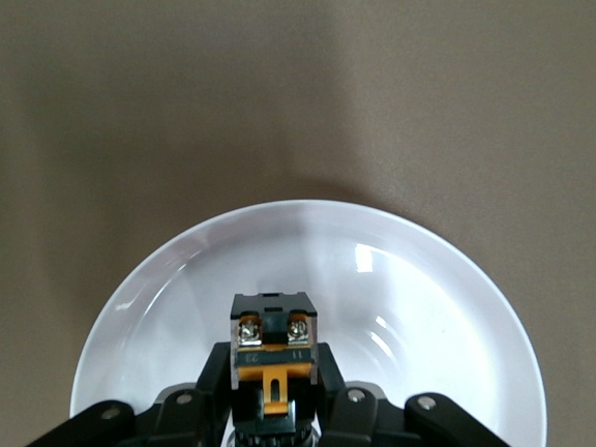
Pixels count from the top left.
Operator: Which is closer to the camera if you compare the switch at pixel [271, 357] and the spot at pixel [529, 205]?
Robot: switch at pixel [271, 357]
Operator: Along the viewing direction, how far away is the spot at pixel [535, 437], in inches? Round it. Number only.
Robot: 6
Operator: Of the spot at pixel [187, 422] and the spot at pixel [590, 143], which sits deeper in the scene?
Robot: spot at pixel [590, 143]
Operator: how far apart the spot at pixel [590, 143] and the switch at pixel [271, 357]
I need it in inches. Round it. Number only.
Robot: 6
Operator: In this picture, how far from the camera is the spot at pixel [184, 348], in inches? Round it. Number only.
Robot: 7
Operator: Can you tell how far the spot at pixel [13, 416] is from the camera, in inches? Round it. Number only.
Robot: 7
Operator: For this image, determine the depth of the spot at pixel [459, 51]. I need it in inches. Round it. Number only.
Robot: 6
